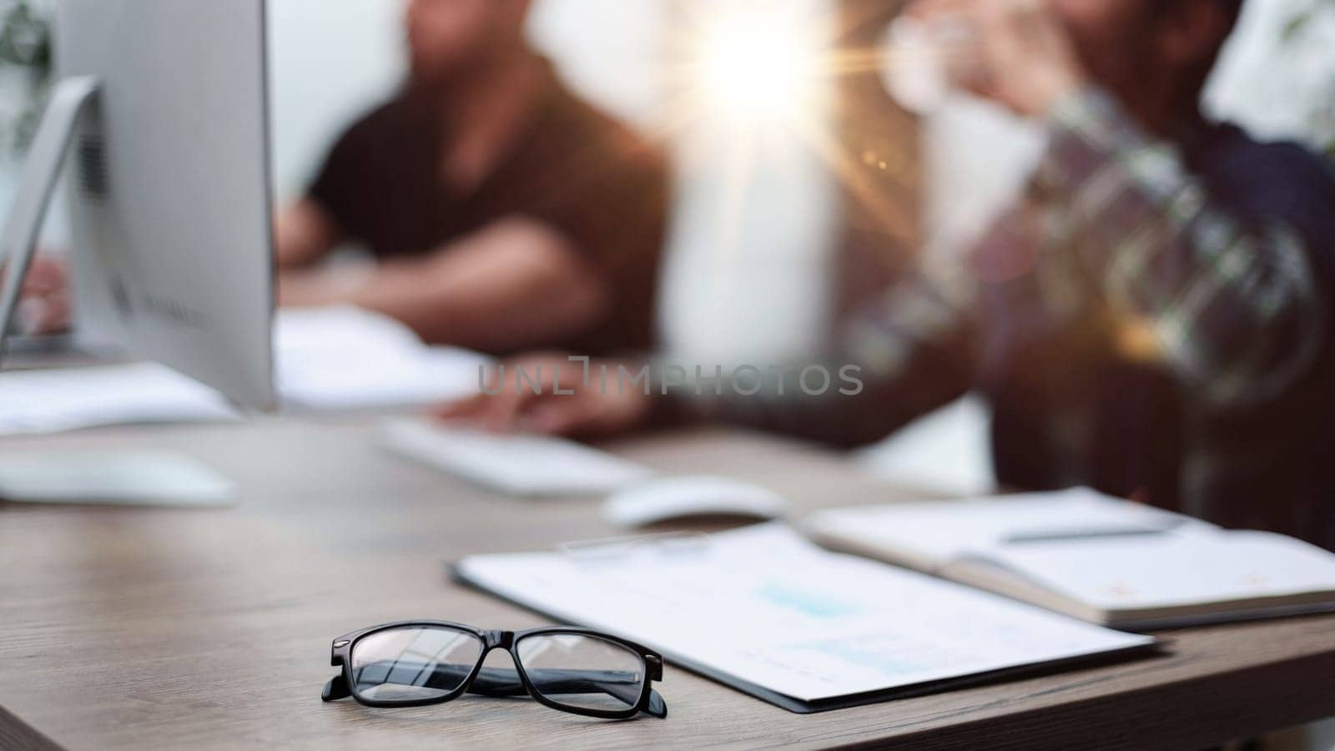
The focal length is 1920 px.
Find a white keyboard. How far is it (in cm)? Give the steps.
Location: (511, 460)
Opposite edges: (380, 435), (651, 476)
Apparent size = √((651 − 380)² + (476 − 435)²) = 274 px
Physical size ≈ 18.3 cm
Depth = focal length × physical size / apparent size = 1920 × 18.3 / 274 = 128.2 cm
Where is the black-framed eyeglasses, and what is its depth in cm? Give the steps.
Location: (462, 671)
Opposite edges: (331, 660), (660, 677)
Apparent size = √((660 − 331)² + (677 − 660)²) = 329 px
Physical size ≈ 13.5 cm
Depth = focal length × physical size / apparent size = 1920 × 13.5 / 329 = 78.8 cm
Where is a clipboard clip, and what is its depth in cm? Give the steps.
Location: (637, 546)
Opposite edges: (560, 551), (711, 541)
Apparent size = √((711 − 560)² + (551 − 541)²) = 151 px
Physical size ≈ 8.0 cm
Depth = focal length × physical size / apparent size = 1920 × 8.0 / 151 = 101.7 cm
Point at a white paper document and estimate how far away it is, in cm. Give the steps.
Location: (792, 615)
Opposite edges: (455, 567), (1150, 642)
Apparent size = √((1150 − 455)² + (642 − 567)²) = 699 px
Physical size ≈ 32.8 cm
Depth = focal length × physical size / apparent size = 1920 × 32.8 / 699 = 90.1 cm
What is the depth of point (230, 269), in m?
1.04
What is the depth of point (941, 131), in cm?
158.1
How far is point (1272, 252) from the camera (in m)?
1.18
